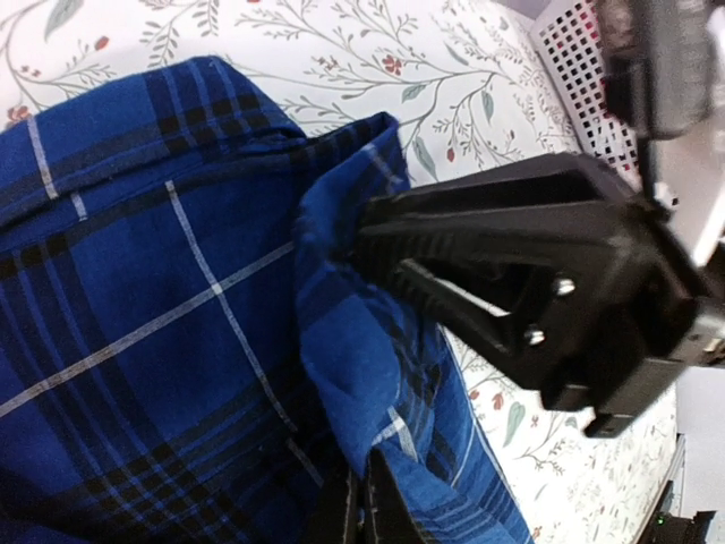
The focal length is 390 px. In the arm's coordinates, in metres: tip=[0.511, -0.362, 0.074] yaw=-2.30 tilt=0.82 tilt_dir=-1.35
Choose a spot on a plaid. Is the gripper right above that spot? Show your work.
Plaid: pixel (199, 357)
Where the gripper would land: (284, 423)
Error right in the image: about -0.034 m
Error up in the image: about 0.026 m
Image right, in the arm's axes = (cos(yaw), sin(yaw)) = (cos(-2.30), sin(-2.30)) = (-0.666, -0.746)
Image up, in the arm's axes = (-sin(yaw), cos(yaw)) = (0.746, -0.666)
Move = error right * image right + error up * image up = -0.034 * (-0.666, -0.746) + 0.026 * (0.746, -0.666) = (0.042, 0.008) m
Target = tip + move = (0.511, -0.362) + (0.042, 0.008) = (0.553, -0.354) m
Distance to move = sqrt(0.042^2 + 0.008^2) = 0.043 m
Lined up (within 0.02 m)? 0.043 >= 0.02, so no
